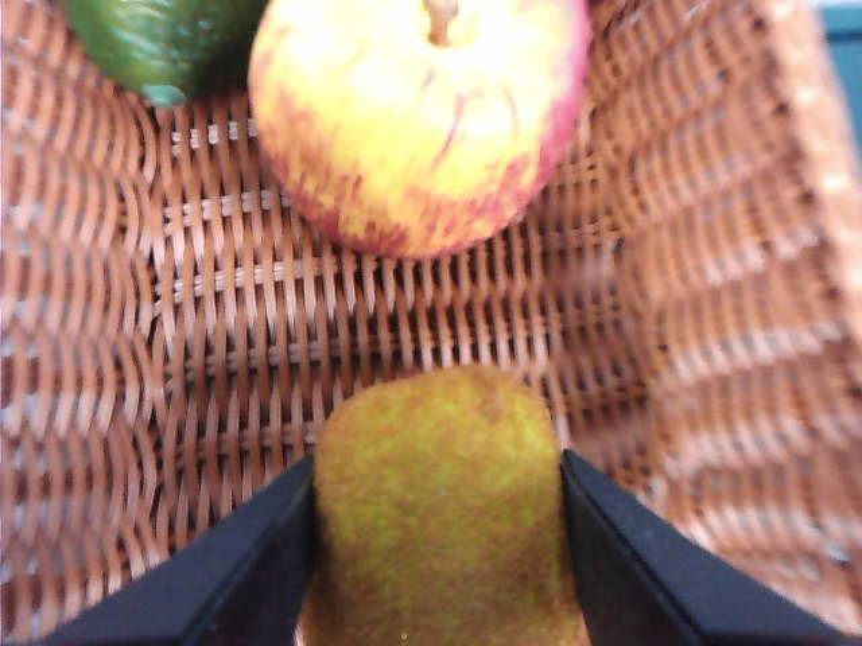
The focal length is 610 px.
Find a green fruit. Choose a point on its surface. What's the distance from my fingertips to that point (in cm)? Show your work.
Where the fingertips would meet: pixel (446, 470), depth ≈ 12.3 cm
Green fruit: pixel (445, 548), depth ≈ 10.0 cm
Forward = object depth − fingertip depth = 10.0 − 12.3 = -2.3 cm
Right of the fingertips ≈ 0.0 cm
Down from the fingertips ≈ 0.7 cm
Distance = √(forward² + right² + down²) = √((-2.3)² + 0.0² + 0.7²) = 2.4 cm
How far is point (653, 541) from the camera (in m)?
0.086
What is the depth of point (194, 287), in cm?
16.3
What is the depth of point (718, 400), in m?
0.148
